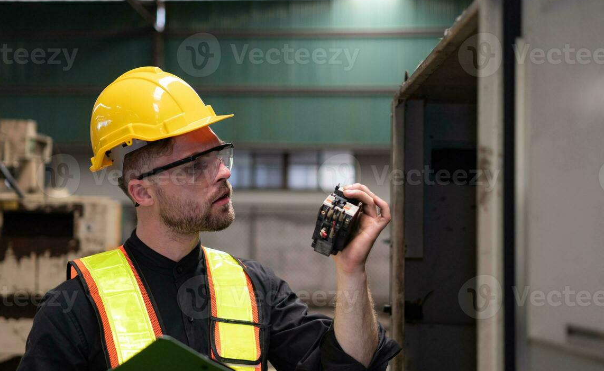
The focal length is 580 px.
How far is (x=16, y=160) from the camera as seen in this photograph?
4.37m

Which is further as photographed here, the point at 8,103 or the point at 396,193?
the point at 8,103

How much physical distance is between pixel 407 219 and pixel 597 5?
1365mm

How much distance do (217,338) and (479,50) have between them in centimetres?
108

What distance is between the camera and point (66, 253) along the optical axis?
12.1 ft

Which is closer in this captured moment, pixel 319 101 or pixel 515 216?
pixel 515 216

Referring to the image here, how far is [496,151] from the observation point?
1266mm

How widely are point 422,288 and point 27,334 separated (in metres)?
2.55

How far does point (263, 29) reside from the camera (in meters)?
9.32

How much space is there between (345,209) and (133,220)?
7.70 m

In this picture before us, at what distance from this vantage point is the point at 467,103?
2.53 metres

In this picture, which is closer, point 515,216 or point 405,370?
point 515,216

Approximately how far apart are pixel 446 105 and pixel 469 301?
2.76 feet

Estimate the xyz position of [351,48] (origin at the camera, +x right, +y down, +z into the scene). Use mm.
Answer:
(774, -2153, 9290)

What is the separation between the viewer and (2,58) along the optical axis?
9.38m

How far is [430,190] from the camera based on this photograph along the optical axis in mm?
2506

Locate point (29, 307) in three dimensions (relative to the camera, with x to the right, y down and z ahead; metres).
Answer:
(-1.73, 0.78, 3.60)

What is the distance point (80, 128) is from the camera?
30.2 feet

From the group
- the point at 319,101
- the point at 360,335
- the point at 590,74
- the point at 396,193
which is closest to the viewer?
the point at 590,74

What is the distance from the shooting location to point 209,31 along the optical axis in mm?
9274

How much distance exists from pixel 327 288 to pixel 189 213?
689 centimetres

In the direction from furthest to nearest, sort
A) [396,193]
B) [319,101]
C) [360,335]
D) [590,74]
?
[319,101] → [396,193] → [360,335] → [590,74]

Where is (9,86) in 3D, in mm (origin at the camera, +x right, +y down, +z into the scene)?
(-4805, -1625, 9332)
